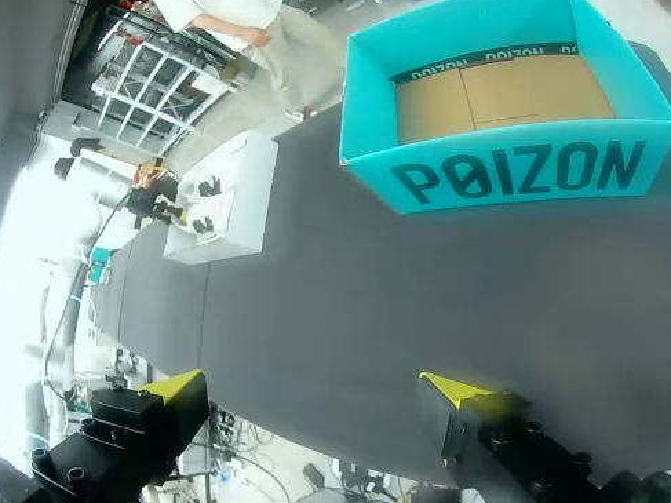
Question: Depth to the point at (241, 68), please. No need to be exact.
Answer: around 2.86 metres

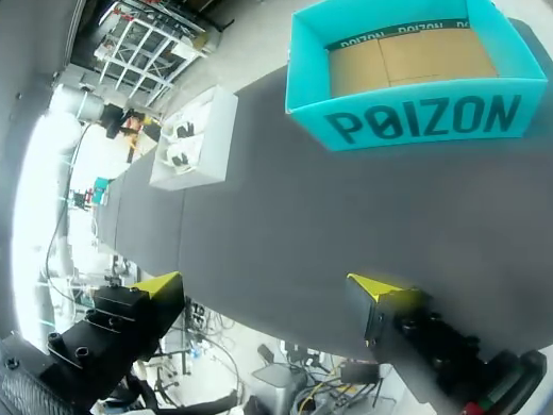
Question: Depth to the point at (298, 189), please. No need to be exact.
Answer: around 0.47 metres

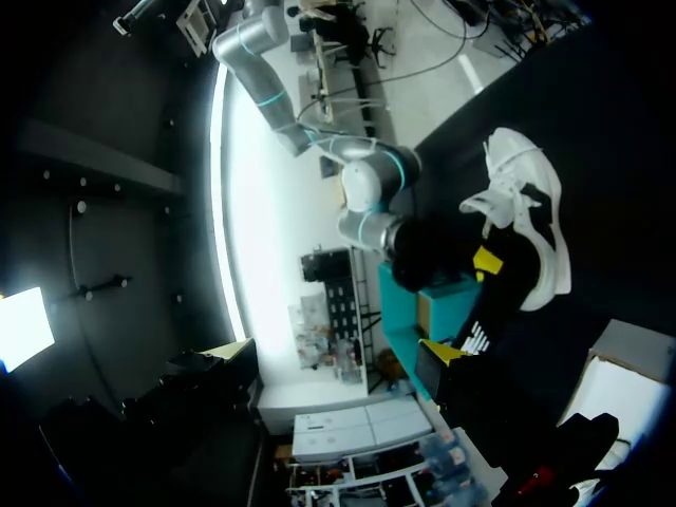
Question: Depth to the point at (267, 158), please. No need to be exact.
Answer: around 3.02 metres

